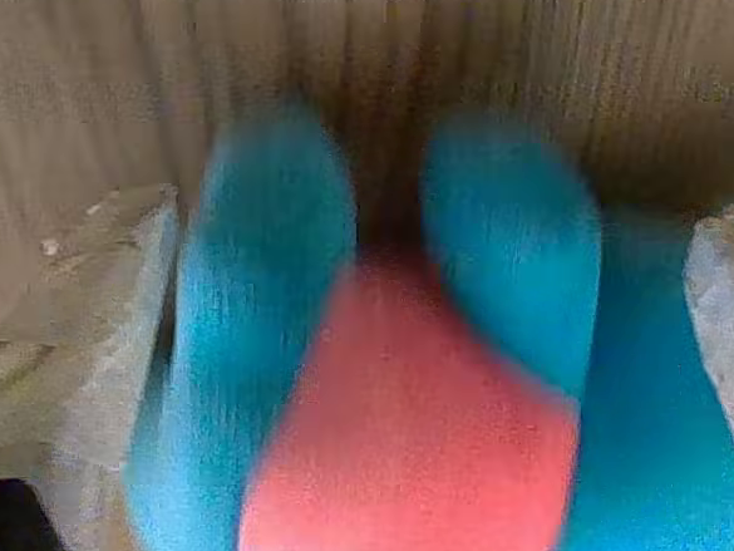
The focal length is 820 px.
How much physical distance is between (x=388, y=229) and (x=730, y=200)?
92 mm

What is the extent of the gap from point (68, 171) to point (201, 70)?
0.102 ft

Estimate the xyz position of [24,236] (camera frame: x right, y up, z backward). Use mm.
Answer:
(-64, 7, -152)

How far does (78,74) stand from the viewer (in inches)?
4.93

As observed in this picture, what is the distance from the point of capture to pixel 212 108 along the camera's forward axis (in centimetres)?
13.8

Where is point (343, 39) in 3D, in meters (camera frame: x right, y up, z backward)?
(-0.004, 0.039, -0.133)

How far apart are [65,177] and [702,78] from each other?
0.124 m

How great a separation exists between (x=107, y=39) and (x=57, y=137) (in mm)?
22

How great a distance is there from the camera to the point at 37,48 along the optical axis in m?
0.120

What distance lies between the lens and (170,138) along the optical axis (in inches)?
5.56

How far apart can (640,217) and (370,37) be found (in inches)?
3.82

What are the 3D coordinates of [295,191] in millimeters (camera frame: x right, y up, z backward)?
(-12, 14, -138)

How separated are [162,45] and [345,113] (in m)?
0.036

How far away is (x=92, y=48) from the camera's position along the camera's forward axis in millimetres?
122

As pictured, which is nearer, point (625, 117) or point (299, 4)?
point (299, 4)

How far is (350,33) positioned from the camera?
13.2 cm

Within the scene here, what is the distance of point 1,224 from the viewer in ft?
0.484

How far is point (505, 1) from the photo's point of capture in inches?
5.31

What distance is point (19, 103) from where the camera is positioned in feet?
0.416
